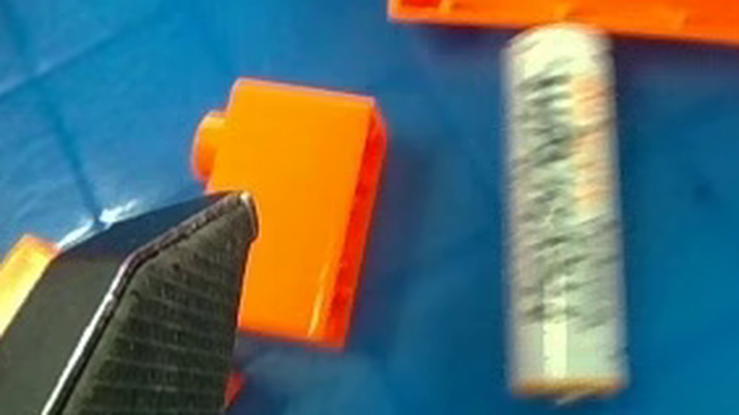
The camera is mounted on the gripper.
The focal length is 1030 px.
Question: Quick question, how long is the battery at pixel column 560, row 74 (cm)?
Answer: 4.6 centimeters.

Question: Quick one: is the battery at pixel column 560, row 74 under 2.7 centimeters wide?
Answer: Yep.

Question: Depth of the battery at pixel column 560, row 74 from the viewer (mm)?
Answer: 129 millimeters.

